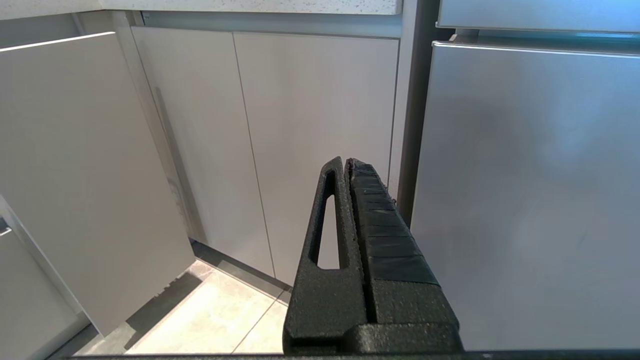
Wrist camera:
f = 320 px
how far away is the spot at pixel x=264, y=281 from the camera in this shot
About 1.045 m.
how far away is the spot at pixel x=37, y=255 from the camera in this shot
About 0.726 m.
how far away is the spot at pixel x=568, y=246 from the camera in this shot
About 0.360 m.
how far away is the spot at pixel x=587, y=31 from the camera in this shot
About 0.272 m.
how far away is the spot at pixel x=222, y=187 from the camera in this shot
About 0.842 m.
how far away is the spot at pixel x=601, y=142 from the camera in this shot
About 0.297 m.
